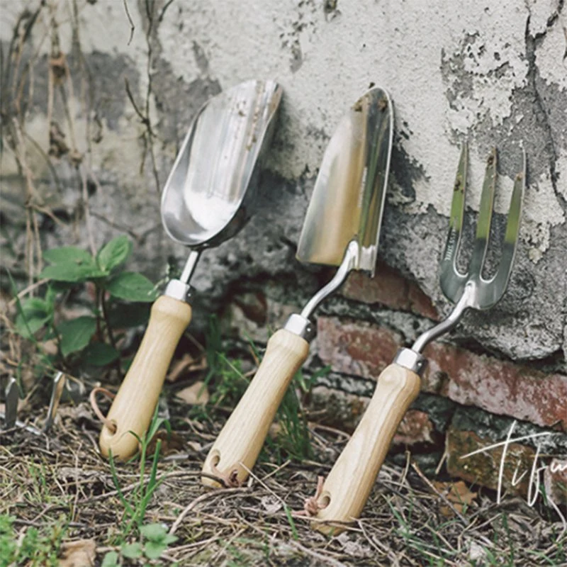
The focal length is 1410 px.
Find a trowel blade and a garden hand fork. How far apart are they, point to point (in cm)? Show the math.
Trowel blade: pixel (351, 186), depth ≈ 105.3 cm
Garden hand fork: pixel (410, 360), depth ≈ 96.4 cm
Difference in the image plane ≈ 13.0 cm
Depth difference = 105.3 − 96.4 = 8.9 cm
Total distance = √(difference in the image plane² + depth difference²) = √(13.0² + 8.9²) = 15.8 cm
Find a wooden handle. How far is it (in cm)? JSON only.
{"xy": [366, 448], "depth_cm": 94.7}
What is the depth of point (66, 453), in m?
1.038
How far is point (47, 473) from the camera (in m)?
1.004
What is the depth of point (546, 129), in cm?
97.0
